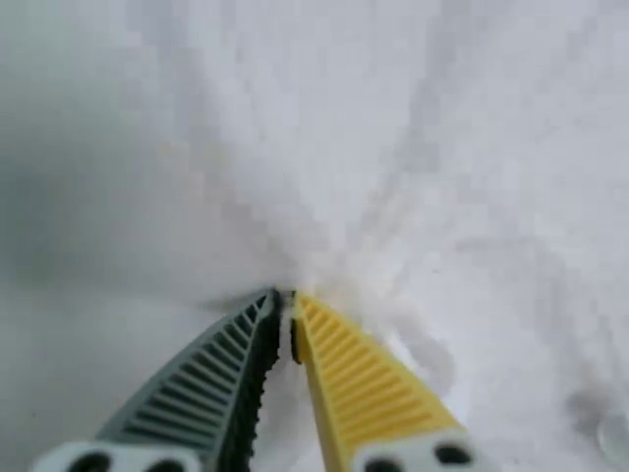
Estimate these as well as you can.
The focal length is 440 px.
Of the surface at 115,350 and the surface at 75,159, which one is farther from the camera?
Answer: The surface at 115,350.
Of the surface at 465,214 and the surface at 329,424, which one is farther from the camera?
Answer: The surface at 465,214.
Compute the depth of the surface at 135,193 in camera coordinates. Measure in centimeters.
Answer: ~11.7 centimetres.
Distance, the surface at 75,159 to the surface at 332,23 in centimeters?
Answer: ~7.1 centimetres.
In the actual world, the surface at 216,174 is how far from the surface at 115,350 in centimeters?
Answer: ~6.8 centimetres.
In this picture, how far from the camera is the surface at 216,174 in centimeters?
Answer: ~11.7 centimetres.
How far are the surface at 135,193 and the surface at 465,214 from each other in centimeters?
Answer: ~9.1 centimetres.
depth of the surface at 332,23
Measure in centimeters.
Answer: ~10.1 centimetres.
